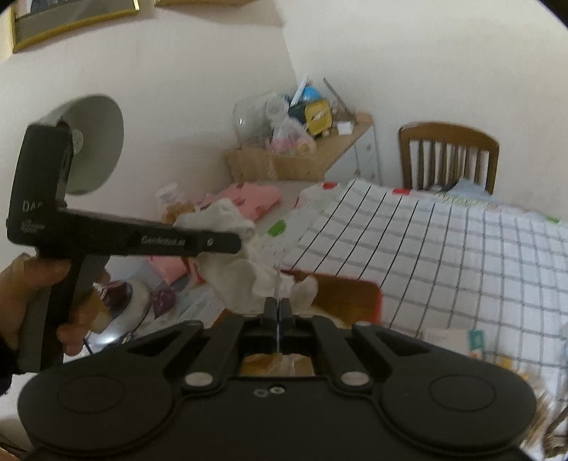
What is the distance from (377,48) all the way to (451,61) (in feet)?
1.07

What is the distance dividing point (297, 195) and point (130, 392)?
25.70 inches

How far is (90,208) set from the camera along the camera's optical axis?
0.54 m

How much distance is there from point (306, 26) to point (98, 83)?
37.76 inches

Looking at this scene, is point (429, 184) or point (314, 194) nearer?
point (314, 194)

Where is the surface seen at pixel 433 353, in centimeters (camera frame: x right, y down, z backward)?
(4.4, 3.2, -6.2)

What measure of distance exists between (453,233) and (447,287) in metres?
0.14

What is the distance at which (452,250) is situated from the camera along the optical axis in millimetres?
383

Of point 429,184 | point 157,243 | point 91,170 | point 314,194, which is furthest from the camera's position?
point 429,184

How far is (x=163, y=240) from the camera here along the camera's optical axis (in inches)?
6.32

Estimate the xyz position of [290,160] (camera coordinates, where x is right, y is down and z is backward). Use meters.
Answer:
(0.033, -0.232, -0.730)

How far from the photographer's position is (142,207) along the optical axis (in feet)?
2.19

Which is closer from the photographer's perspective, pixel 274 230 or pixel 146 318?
pixel 146 318

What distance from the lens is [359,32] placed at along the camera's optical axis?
83.6 centimetres

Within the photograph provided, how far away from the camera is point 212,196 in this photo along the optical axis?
80.5 centimetres

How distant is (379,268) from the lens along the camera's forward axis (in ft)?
1.33

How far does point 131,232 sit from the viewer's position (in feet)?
0.47

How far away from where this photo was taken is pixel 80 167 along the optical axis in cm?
28.8

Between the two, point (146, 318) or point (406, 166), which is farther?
point (406, 166)

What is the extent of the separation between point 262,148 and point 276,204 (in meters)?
0.24

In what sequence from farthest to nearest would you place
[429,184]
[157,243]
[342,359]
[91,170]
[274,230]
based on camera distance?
[429,184]
[274,230]
[91,170]
[157,243]
[342,359]

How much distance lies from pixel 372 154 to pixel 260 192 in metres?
0.69

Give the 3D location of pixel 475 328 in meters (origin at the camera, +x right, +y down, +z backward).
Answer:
(0.258, 0.115, -0.262)
